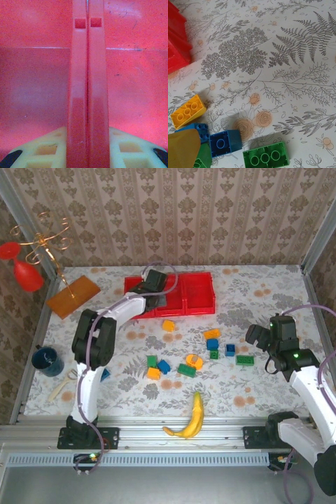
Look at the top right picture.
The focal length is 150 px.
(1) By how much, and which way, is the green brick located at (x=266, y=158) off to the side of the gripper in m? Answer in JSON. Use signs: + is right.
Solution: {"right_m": -0.007}
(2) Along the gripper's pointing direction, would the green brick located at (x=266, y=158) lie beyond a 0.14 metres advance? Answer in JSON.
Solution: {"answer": false}
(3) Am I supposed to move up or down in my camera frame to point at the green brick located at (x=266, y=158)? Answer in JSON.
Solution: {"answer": "down"}
